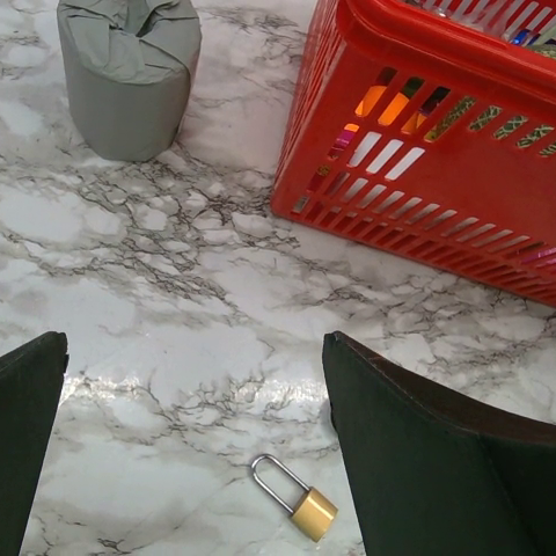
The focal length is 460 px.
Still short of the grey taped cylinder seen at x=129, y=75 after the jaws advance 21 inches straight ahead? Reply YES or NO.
NO
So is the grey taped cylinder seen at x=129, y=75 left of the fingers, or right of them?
left
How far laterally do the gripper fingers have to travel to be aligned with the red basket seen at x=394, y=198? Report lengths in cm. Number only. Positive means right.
+14.8
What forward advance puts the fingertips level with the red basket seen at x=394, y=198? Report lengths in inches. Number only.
7.7
